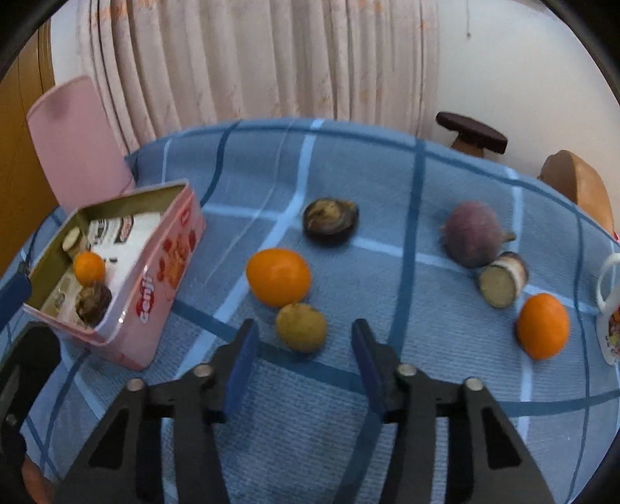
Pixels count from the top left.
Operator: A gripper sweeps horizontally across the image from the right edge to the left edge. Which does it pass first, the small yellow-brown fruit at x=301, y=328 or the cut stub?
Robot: the cut stub
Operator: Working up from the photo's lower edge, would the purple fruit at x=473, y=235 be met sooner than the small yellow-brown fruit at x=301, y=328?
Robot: no
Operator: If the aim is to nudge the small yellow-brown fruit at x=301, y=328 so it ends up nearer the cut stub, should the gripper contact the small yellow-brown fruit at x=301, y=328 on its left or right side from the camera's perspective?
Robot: left
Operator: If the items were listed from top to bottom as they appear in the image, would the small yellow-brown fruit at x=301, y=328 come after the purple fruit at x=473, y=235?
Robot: yes
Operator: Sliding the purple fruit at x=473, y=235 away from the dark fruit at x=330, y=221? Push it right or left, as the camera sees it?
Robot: right
